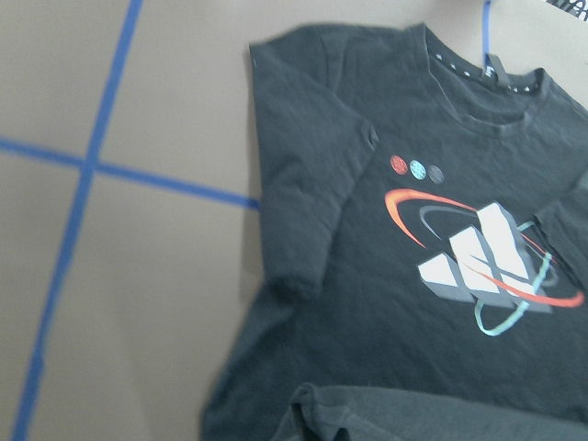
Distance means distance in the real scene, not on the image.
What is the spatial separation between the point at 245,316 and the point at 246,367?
0.040 m

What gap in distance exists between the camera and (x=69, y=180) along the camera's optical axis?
0.329 meters

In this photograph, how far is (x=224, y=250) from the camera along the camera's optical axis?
1.172 feet

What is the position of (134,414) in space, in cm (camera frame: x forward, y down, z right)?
(30.3, 13.6, -11.3)

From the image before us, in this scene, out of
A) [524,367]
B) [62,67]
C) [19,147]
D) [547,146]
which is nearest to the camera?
[19,147]

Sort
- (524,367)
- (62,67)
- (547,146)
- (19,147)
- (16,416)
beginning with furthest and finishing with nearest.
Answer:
1. (547,146)
2. (524,367)
3. (62,67)
4. (19,147)
5. (16,416)

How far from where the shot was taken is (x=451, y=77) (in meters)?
0.505

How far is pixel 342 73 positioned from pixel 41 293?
0.339 meters

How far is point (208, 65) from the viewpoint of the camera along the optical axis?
0.398m

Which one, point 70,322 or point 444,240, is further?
point 444,240

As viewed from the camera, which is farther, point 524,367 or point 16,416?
point 524,367

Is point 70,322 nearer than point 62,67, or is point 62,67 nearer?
point 70,322

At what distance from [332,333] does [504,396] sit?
0.615 ft

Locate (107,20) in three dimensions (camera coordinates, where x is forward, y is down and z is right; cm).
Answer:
(37.4, -17.8, -16.5)

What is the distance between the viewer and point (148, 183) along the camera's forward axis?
350 millimetres

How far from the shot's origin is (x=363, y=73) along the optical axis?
17.96 inches

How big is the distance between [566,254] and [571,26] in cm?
37.0

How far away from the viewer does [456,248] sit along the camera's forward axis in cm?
44.2

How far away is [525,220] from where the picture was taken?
0.487 m

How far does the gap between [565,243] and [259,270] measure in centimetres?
36.5

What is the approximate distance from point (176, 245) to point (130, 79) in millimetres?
151

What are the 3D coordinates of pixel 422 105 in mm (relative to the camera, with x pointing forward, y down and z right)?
(474, -131, 142)

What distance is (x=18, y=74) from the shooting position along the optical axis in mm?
336
